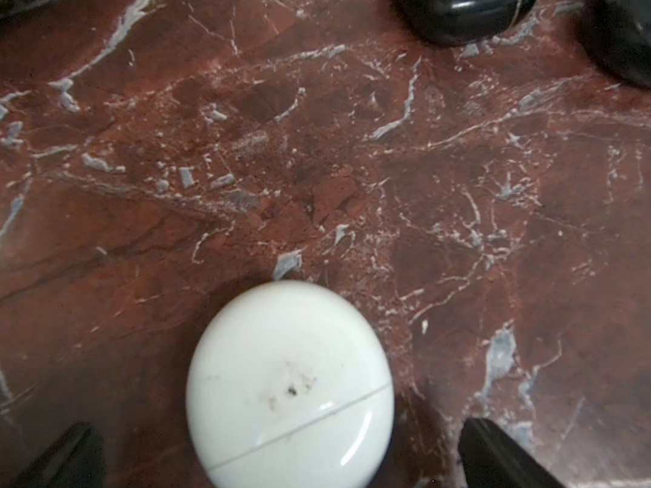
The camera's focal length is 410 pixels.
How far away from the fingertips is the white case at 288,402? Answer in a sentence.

Right now, the white case at 288,402 is 11 millimeters from the gripper tips.

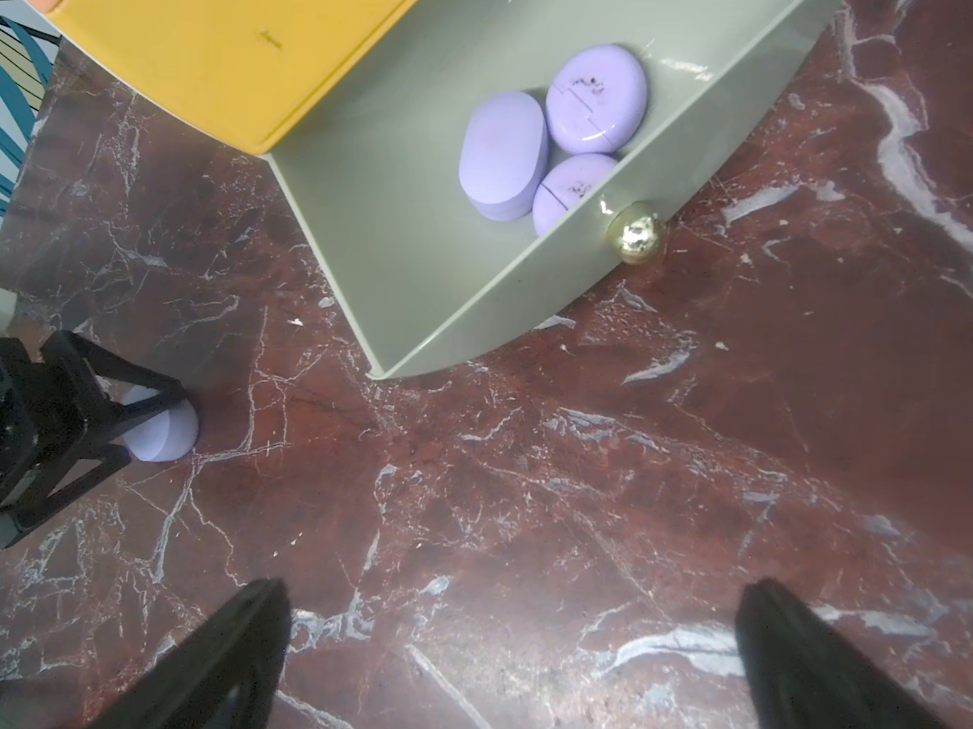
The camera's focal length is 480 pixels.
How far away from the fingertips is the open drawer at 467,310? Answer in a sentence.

Right now, the open drawer at 467,310 is 97 millimeters from the gripper tips.

